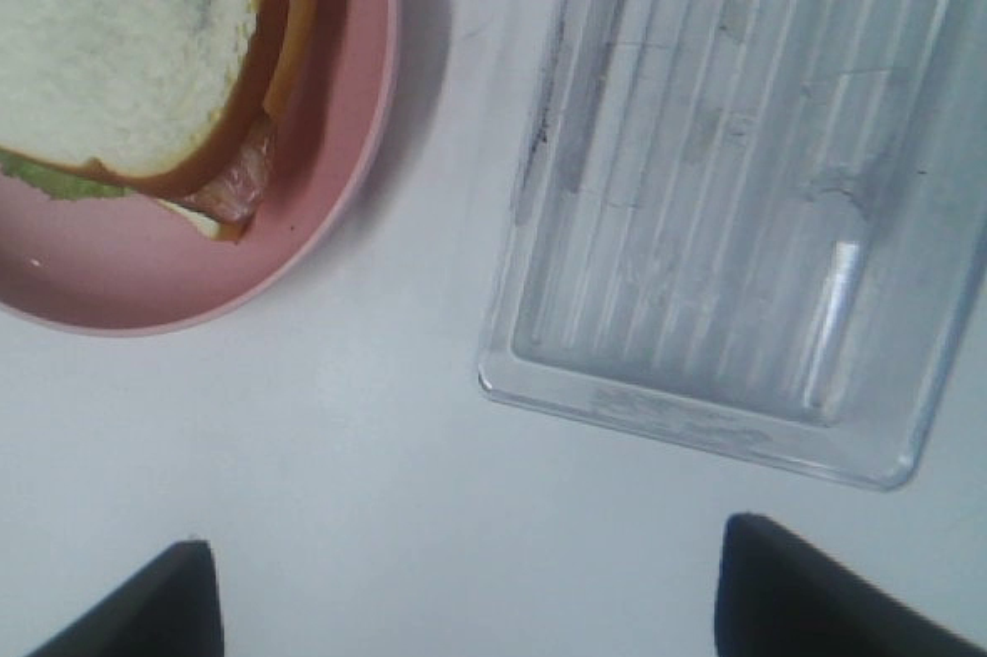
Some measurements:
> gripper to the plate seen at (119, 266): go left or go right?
From what I can see, left.
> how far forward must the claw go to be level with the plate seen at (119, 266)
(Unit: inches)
About 8.0 in along the axis.
